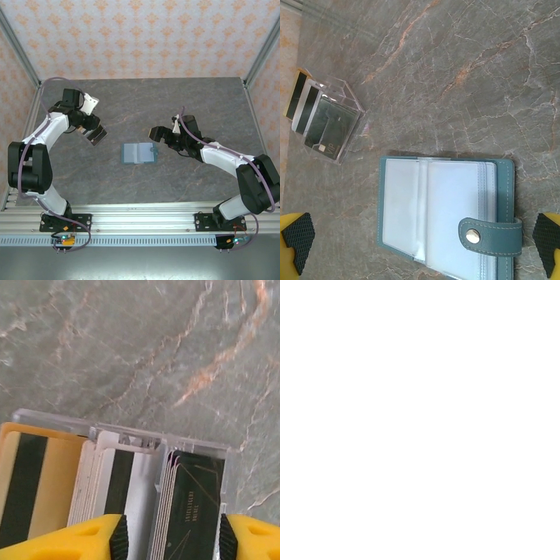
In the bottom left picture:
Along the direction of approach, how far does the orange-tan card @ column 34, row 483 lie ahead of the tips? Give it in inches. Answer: The orange-tan card @ column 34, row 483 is 1.6 inches ahead.
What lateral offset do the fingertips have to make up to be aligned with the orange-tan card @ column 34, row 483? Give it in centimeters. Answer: About 6.0 centimeters to the left, I think.
